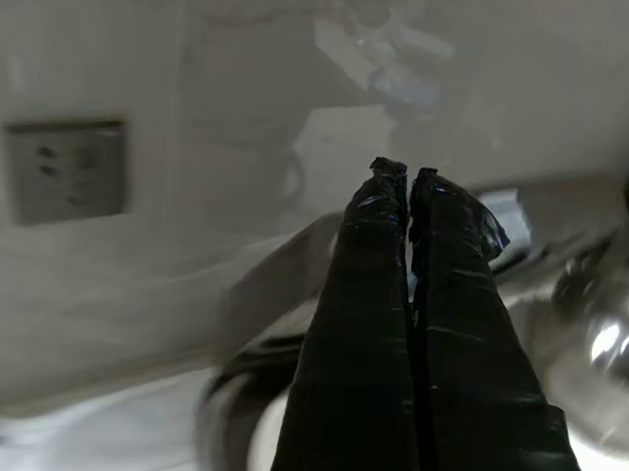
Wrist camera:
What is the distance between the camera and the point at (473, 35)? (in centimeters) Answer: 60.2 centimeters or so.
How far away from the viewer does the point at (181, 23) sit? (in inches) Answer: It's 18.2 inches away.
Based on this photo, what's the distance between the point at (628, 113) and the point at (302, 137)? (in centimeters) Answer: They're about 50.7 centimeters apart.
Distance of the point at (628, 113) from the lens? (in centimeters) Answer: Roughly 81.2 centimeters from the viewpoint.
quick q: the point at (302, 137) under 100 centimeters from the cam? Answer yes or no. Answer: Yes.
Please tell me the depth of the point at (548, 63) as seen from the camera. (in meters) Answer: It's roughly 0.678 meters from the lens.
